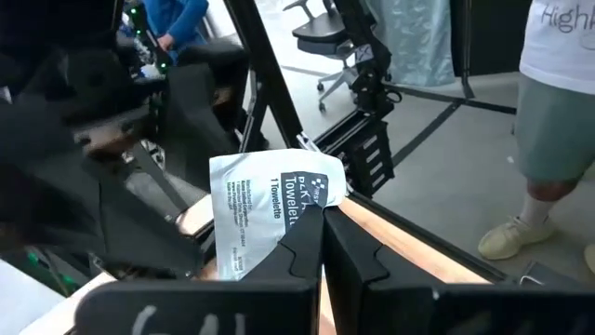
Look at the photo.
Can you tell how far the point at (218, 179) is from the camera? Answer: 12 centimeters
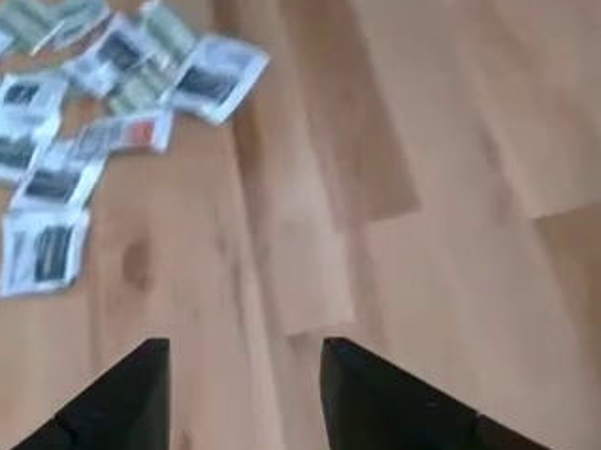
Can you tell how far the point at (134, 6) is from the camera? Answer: 43 centimeters
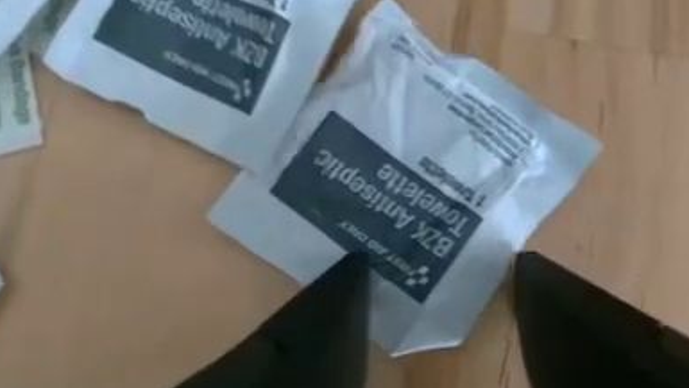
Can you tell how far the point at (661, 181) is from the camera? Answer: 9 centimeters
